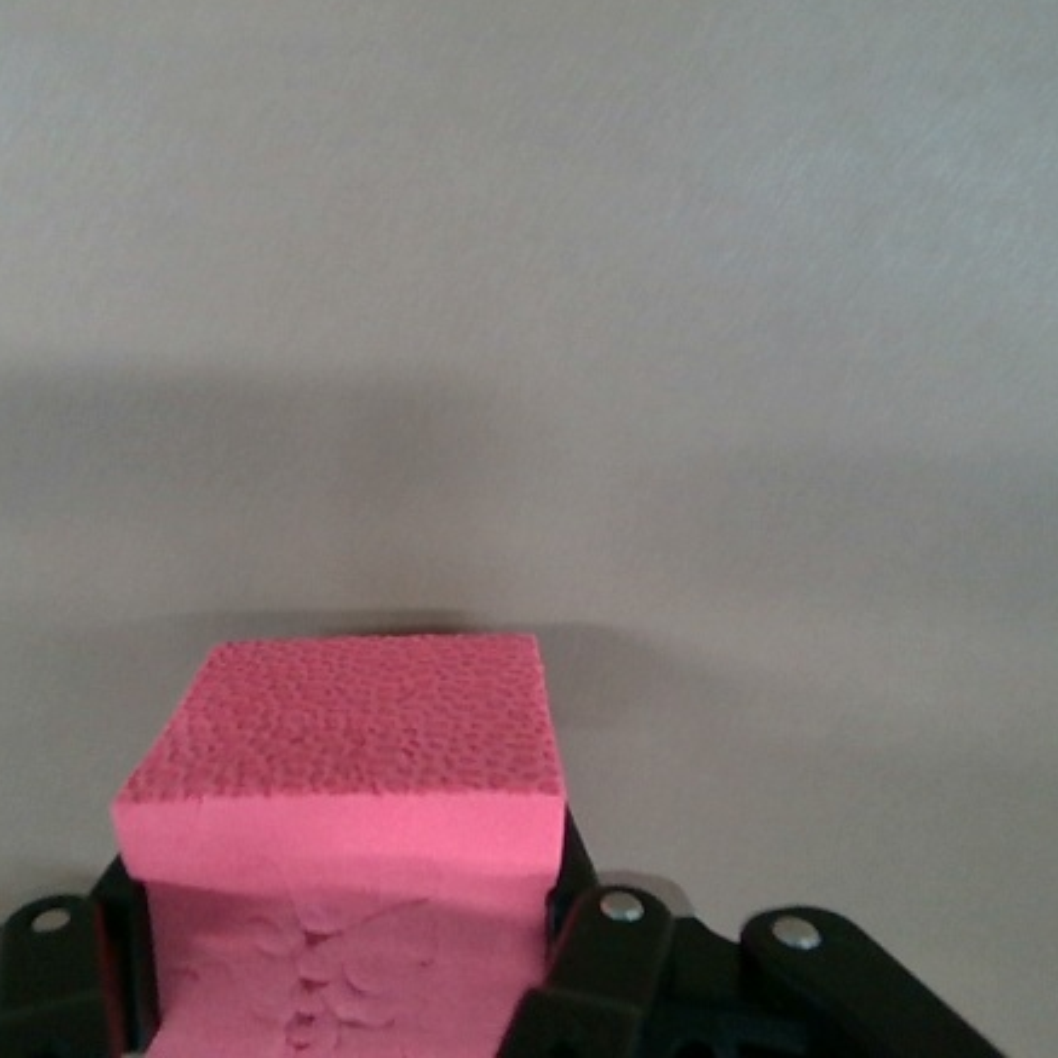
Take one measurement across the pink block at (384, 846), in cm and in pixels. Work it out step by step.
Actual span ≈ 5.4 cm
Edge pixels: (122, 846), (560, 846)
Span in the image = 560 - 122 = 438 px
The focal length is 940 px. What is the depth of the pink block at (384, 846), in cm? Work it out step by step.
Depth = focal length · actual span / span in the image = 940 · 5.4 / 438 = 11.6 cm
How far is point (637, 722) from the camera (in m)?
0.201
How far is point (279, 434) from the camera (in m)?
0.193
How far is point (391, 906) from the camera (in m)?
0.115
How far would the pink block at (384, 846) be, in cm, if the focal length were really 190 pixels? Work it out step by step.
Depth = focal length · actual span / span in the image = 190 · 5.4 / 438 = 2.3 cm
